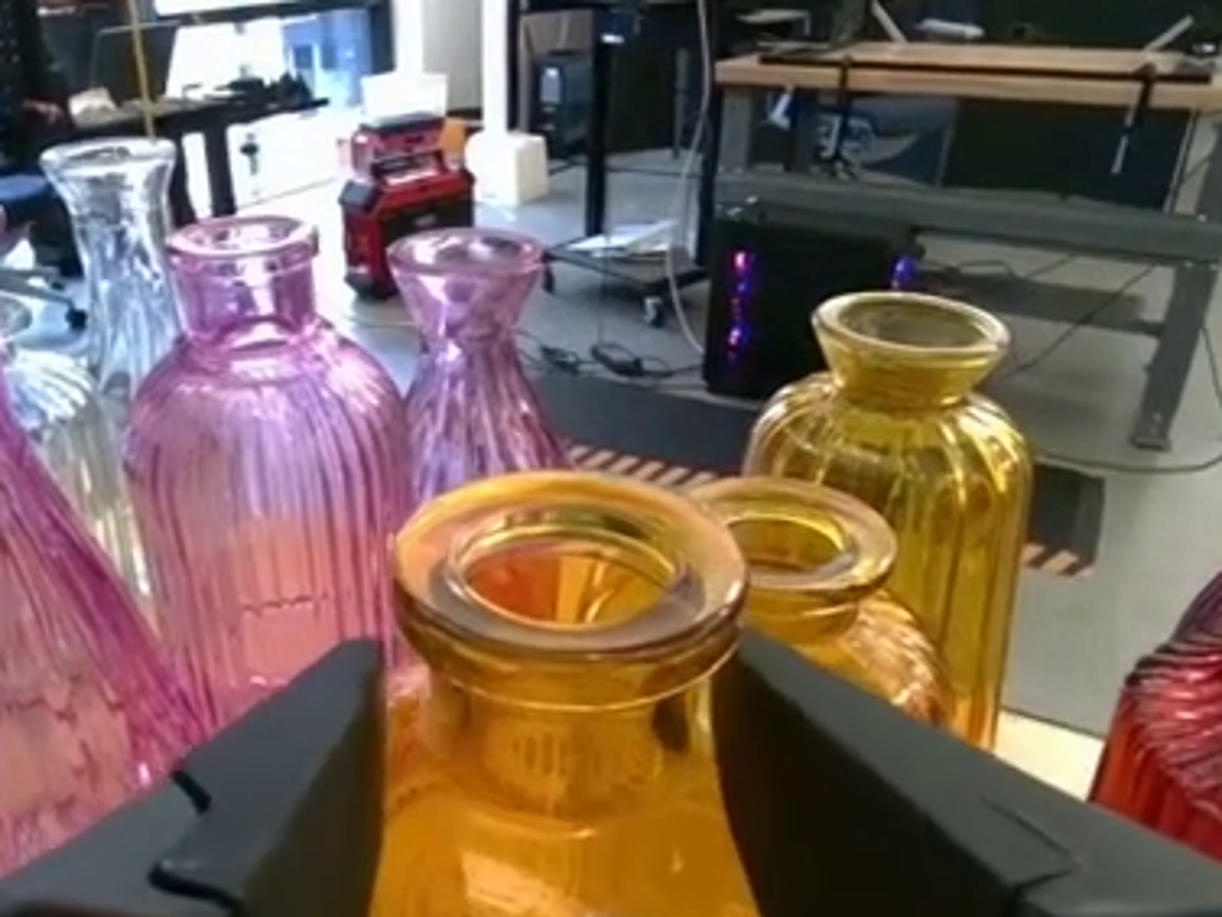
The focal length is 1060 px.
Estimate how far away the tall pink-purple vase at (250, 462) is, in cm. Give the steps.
Physical span ≈ 6.0 cm
Opposite edges: (132, 491), (407, 426)
Span in pixels = √((407 - 132)² + (491 - 426)²) = 283 px
Distance = focal length × physical span / span in pixels = 1060 × 6.0 / 283 = 22.5 cm
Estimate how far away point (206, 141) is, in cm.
280.7
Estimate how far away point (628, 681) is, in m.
0.09
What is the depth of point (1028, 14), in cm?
307.4
